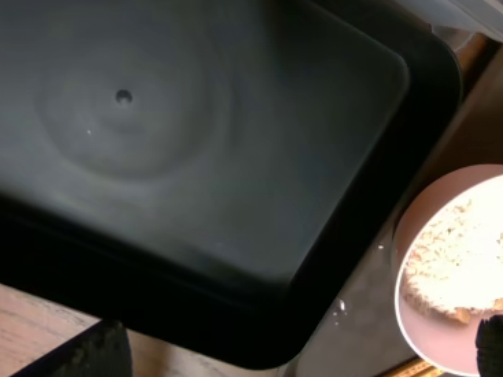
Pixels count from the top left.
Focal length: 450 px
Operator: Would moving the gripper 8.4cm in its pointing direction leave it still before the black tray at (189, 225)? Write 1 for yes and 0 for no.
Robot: 1
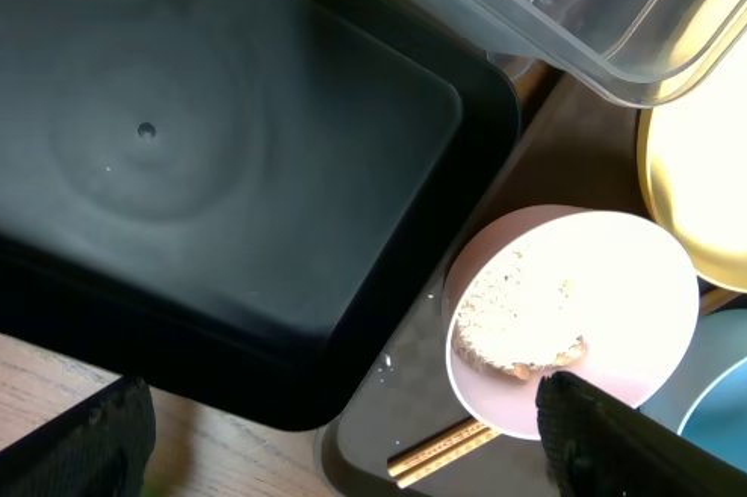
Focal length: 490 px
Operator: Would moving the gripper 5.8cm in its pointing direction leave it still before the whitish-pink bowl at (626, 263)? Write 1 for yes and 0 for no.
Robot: 1
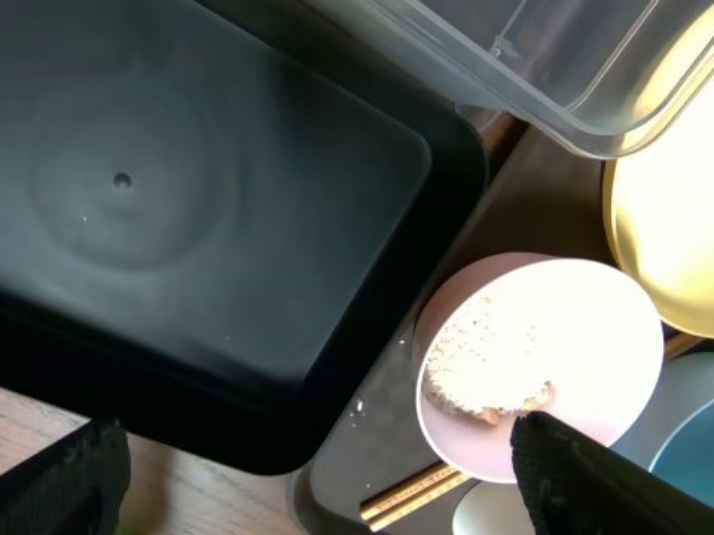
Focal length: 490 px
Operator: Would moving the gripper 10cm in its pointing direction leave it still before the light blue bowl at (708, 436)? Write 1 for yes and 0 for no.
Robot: 1
